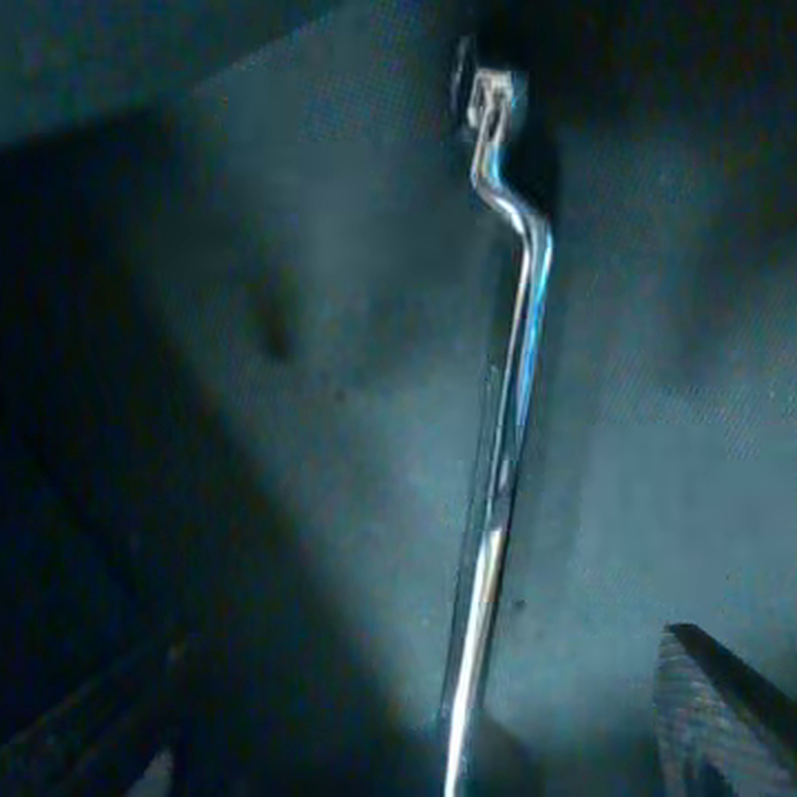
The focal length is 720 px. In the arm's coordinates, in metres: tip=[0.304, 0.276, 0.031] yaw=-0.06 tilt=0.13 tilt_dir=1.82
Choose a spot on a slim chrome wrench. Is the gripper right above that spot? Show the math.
Slim chrome wrench: pixel (503, 421)
Where the gripper would land: (443, 519)
Error right in the picture ≈ 0.011 m
Error up in the picture ≈ 0.020 m
Picture right, in the arm's axes = (cos(yaw), sin(yaw)) = (cos(-0.06), sin(-0.06)) = (0.998, -0.060)
Picture up, in the arm's axes = (-sin(yaw), cos(yaw)) = (0.060, 0.998)
Move = error right × picture right + error up × picture up = 0.011 × (0.998, -0.060) + 0.020 × (0.060, 0.998) = (0.012, 0.019) m
Target = tip + move = (0.304, 0.276) + (0.012, 0.019) = (0.316, 0.295) m
Length of the move = √(0.012² + 0.019²) = 0.022 m
Lined up (within 0.02 m)? 0.022 ≥ 0.02, so no
